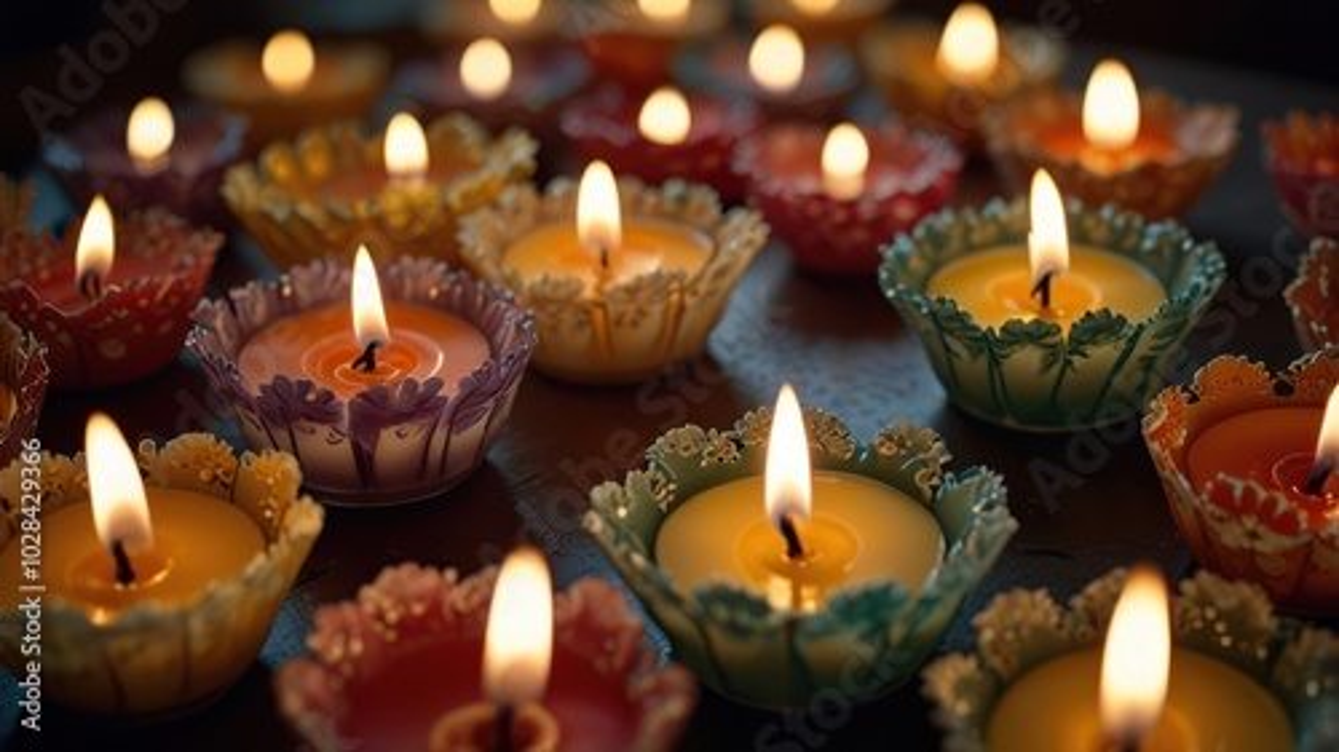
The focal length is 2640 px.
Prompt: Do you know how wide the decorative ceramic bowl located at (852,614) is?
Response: 2.4 inches

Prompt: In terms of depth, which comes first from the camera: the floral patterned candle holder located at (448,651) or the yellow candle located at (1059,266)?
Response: the floral patterned candle holder

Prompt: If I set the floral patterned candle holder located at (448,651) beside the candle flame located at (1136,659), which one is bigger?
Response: the floral patterned candle holder

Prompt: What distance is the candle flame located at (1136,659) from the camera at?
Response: 15.1 inches

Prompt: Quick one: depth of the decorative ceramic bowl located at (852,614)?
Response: 15.6 inches

